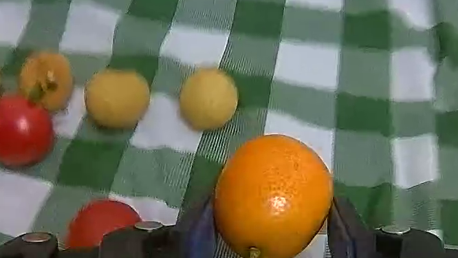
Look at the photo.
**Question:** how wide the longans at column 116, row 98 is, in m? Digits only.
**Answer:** 0.030

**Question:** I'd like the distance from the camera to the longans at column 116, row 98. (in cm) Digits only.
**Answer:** 21.6

